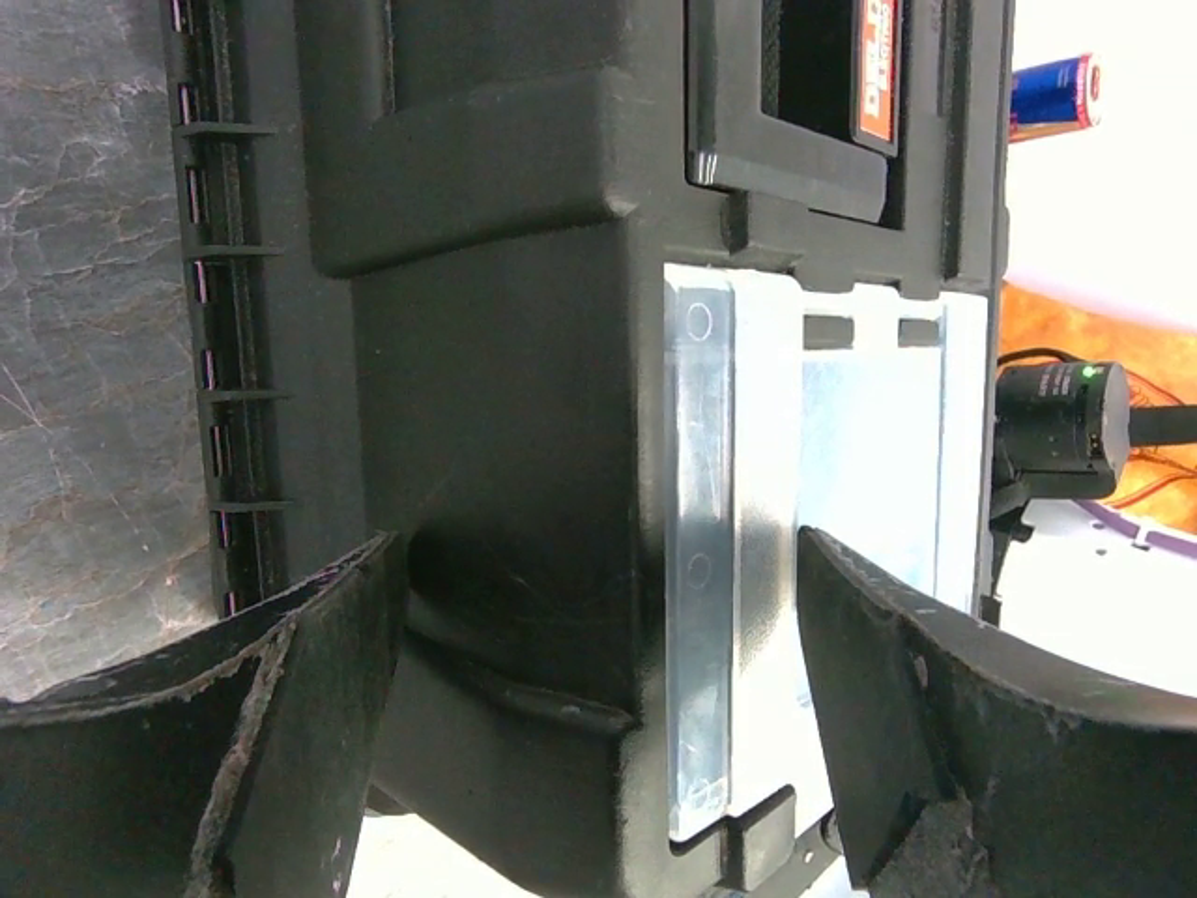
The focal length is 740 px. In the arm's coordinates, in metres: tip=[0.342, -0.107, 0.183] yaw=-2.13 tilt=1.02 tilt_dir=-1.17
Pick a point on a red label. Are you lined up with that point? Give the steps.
Red label: at (879, 28)
Going straight down, the gripper lands at: (599, 547)
Offset right in the picture ≈ 0.058 m
Offset up in the picture ≈ 0.111 m
Picture right, in the arm's axes = (cos(yaw), sin(yaw)) = (cos(-2.13), sin(-2.13)) = (-0.531, -0.848)
Picture up, in the arm's axes = (-sin(yaw), cos(yaw)) = (0.848, -0.531)
Move = offset right * picture right + offset up * picture up = 0.058 * (-0.531, -0.848) + 0.111 * (0.848, -0.531) = (0.063, -0.108) m
Goal = tip + move = (0.342, -0.107) + (0.063, -0.108) = (0.405, -0.215) m
Length of the move = sqrt(0.063^2 + (-0.108)^2) = 0.125 m
Lined up (within 0.02 m)? 0.125 >= 0.02, so no
